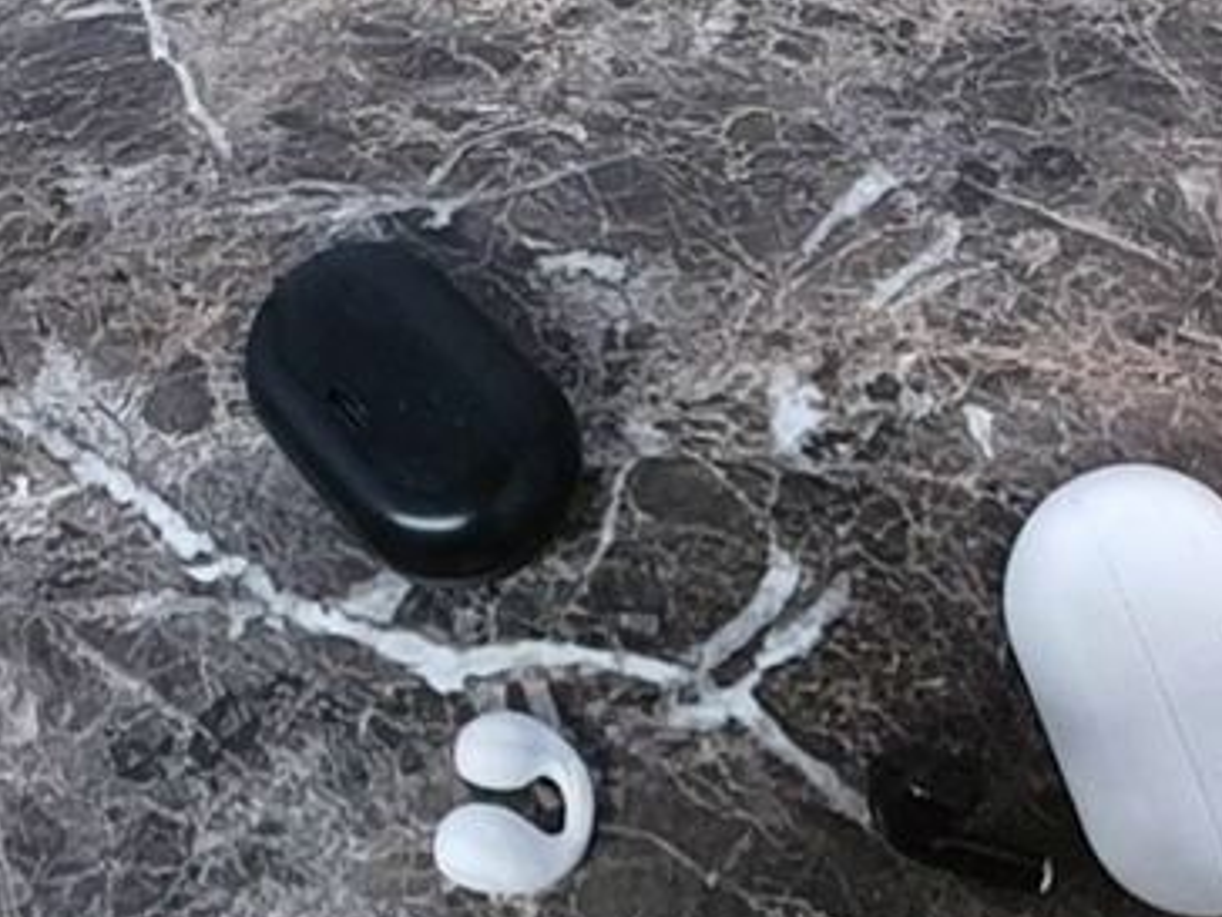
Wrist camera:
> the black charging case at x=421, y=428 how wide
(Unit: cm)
I'd estimate 3.7 cm.
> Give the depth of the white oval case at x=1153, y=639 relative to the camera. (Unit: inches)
About 5.7 in from the camera.
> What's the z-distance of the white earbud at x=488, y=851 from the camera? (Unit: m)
It's about 0.157 m away.
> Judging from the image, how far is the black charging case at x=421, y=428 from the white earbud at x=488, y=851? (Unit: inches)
I get 2.5 in.
